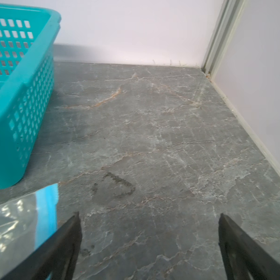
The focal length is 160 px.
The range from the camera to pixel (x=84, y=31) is 35.9 centimetres.
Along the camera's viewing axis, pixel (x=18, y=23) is 24.9 centimetres out.
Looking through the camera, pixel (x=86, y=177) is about 19.5 centimetres away.
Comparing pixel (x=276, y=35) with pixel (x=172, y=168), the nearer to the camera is pixel (x=172, y=168).
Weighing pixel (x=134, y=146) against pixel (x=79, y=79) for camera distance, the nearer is pixel (x=134, y=146).
